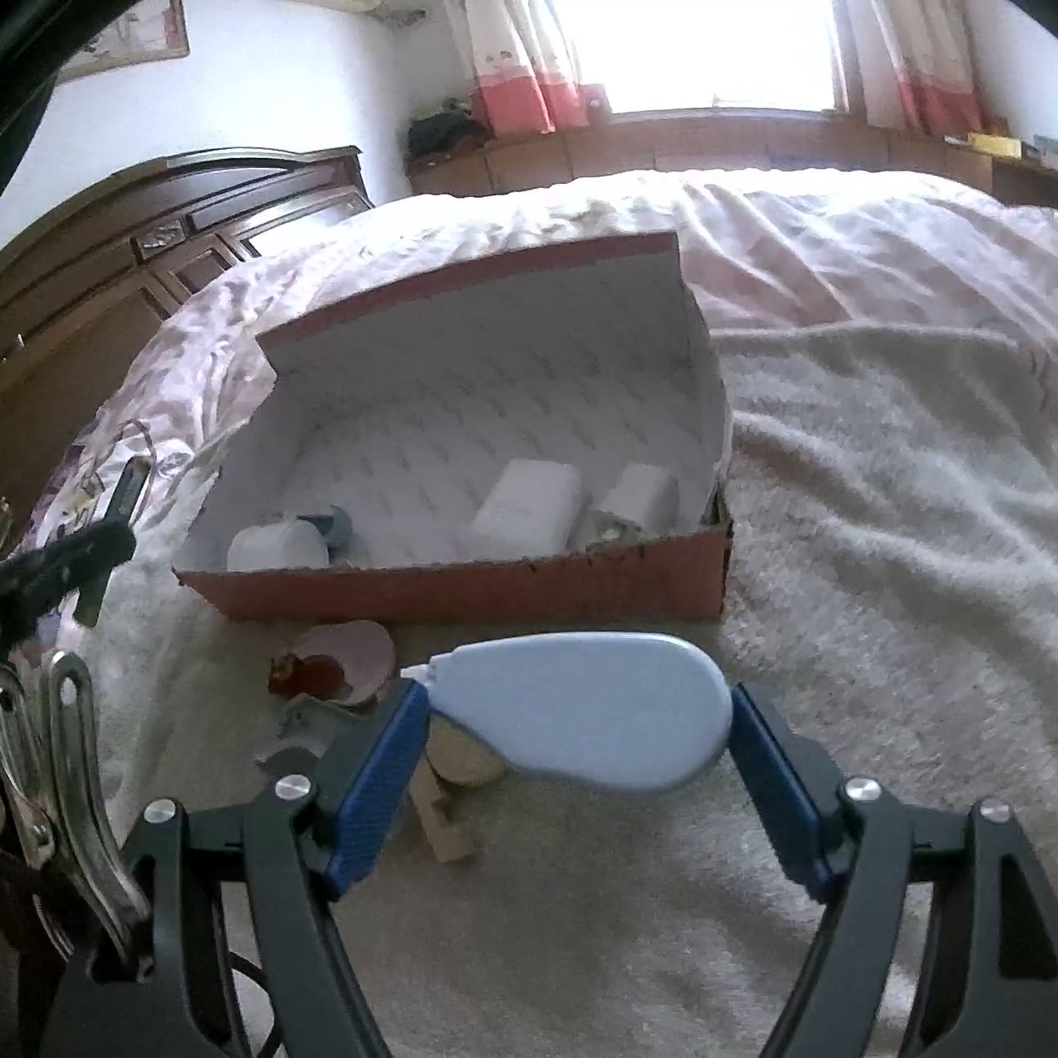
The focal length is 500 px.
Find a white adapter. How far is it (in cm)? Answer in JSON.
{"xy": [640, 497], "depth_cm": 19.4}
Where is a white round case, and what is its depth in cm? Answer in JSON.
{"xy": [277, 548], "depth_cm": 20.8}
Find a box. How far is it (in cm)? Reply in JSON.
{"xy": [465, 583], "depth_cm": 17.4}
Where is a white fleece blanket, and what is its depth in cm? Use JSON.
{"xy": [880, 570], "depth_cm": 17.9}
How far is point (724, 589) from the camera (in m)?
0.18
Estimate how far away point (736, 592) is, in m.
0.19
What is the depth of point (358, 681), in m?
0.20
